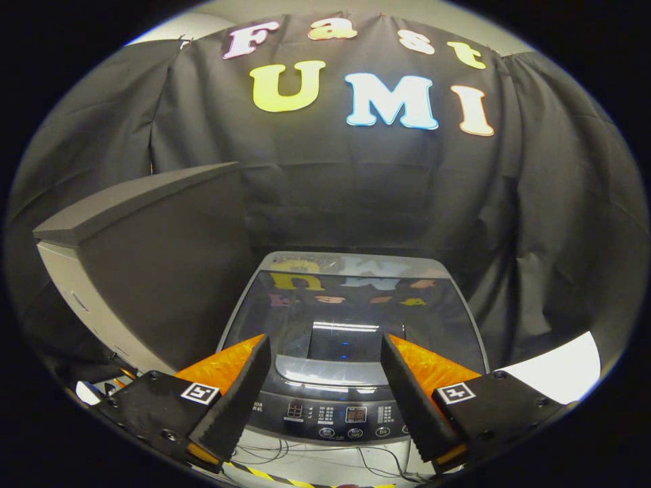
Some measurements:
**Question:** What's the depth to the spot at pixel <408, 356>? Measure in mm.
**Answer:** 105 mm.

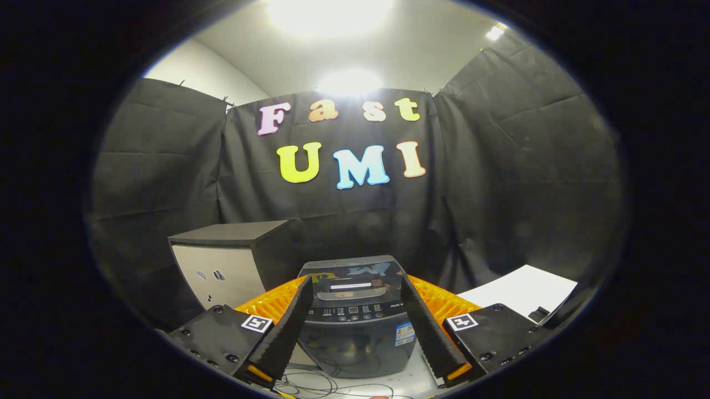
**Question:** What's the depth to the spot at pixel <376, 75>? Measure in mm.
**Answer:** 2018 mm.

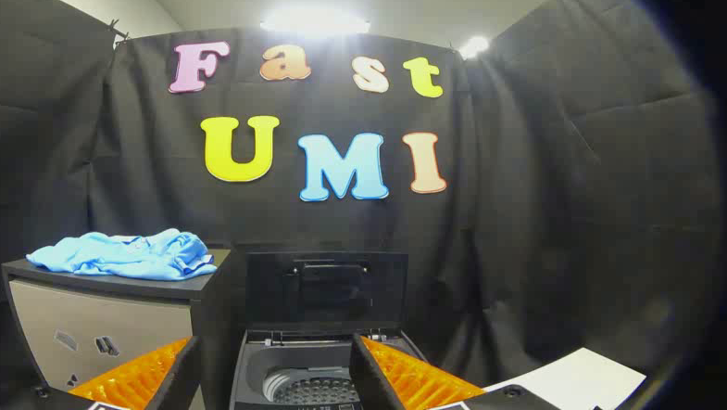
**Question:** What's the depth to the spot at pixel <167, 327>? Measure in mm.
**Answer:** 310 mm.

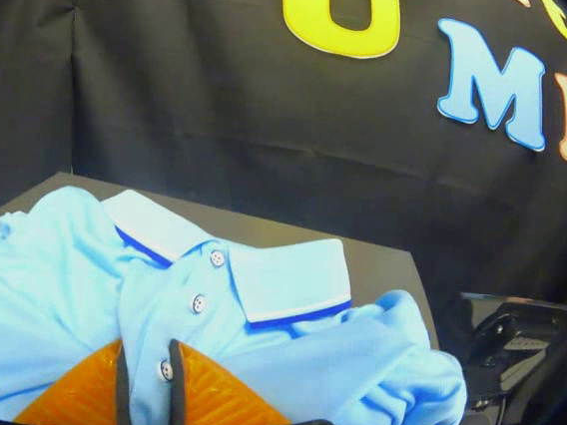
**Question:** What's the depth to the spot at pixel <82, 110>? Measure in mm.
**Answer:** 624 mm.

